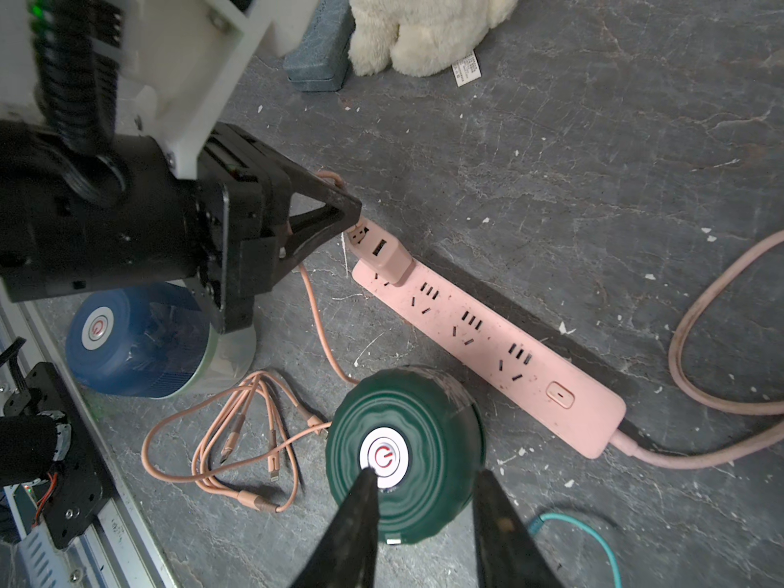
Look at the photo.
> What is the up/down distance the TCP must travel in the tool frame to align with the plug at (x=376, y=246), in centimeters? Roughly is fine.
up by 1
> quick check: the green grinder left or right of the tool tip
left
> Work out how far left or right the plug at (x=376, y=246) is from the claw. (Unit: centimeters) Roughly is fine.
left by 4
